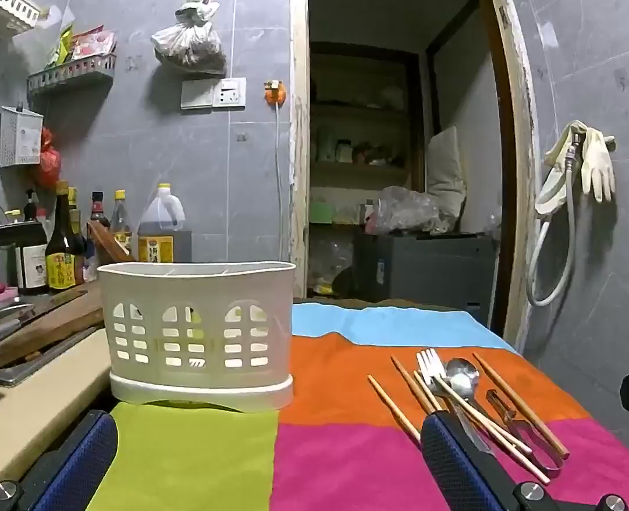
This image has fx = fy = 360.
point (x=370, y=155) depth value (centimeters): 219.3
shallower of point (x=533, y=216) and point (x=266, y=446): point (x=266, y=446)
point (x=48, y=132) depth (centimeters): 75.0
point (x=48, y=132)–point (x=185, y=246) distance (centimeters): 54.3
point (x=510, y=78)/point (x=185, y=246) closer to camera: point (x=185, y=246)
Euclidean point (x=176, y=153)–point (x=370, y=155) (centimeters): 155.1
